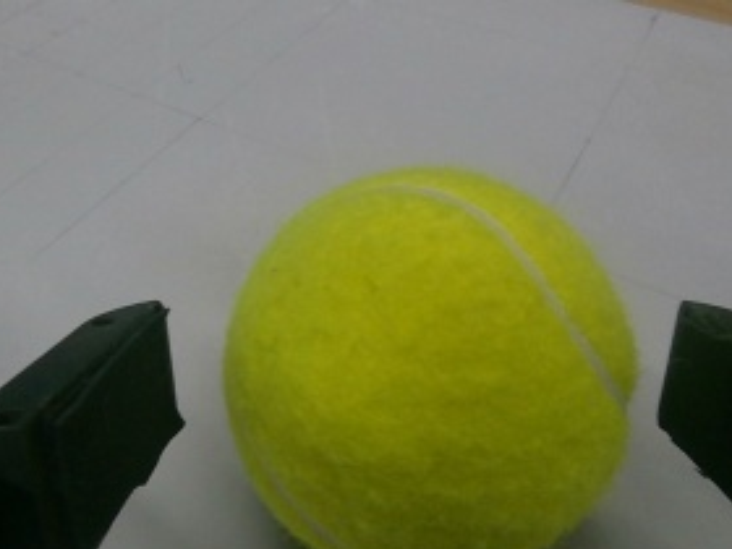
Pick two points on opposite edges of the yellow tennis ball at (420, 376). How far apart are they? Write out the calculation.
Real size ≈ 5.8 cm
Edges: (226, 376), (636, 376)
Apparent size = 636 - 226 = 410 px
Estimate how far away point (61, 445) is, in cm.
6.3
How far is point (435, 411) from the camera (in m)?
0.067
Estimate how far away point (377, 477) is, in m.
0.068
